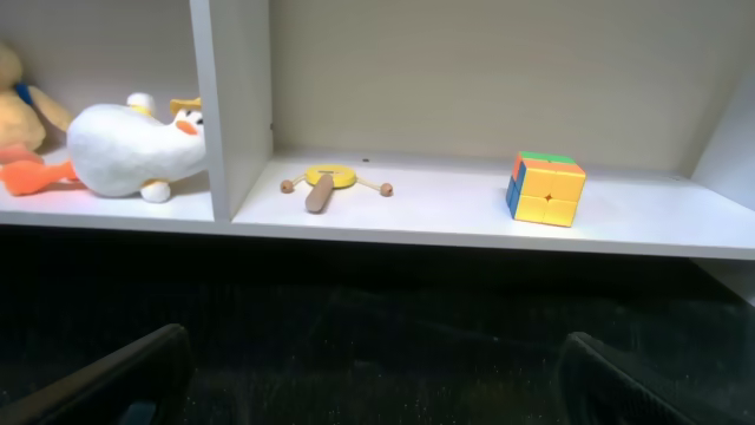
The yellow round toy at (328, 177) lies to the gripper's left.
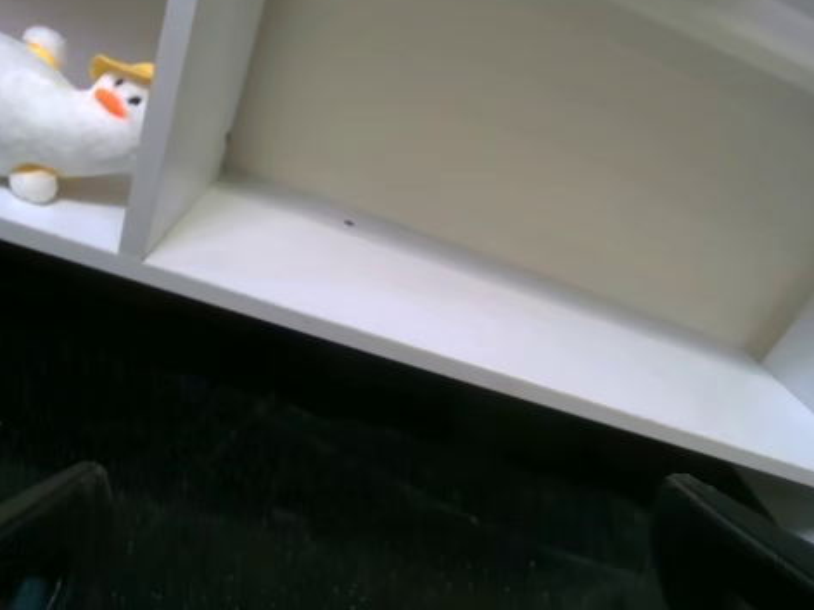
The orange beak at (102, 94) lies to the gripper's left.
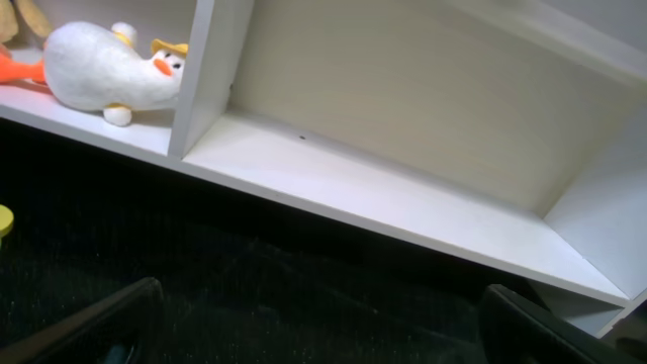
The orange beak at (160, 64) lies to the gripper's left.
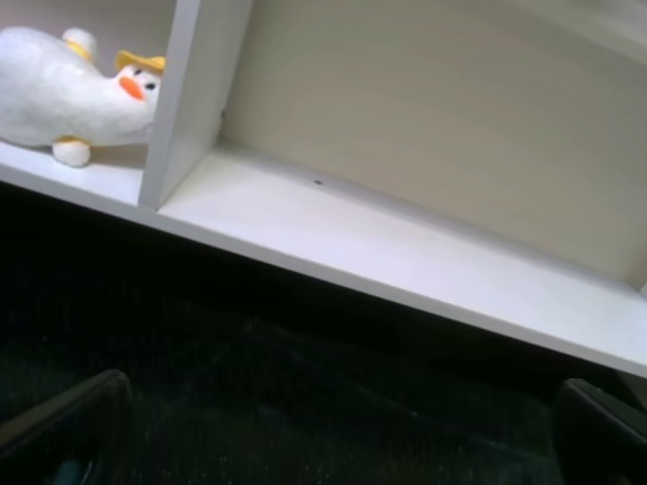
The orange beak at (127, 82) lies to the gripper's left.
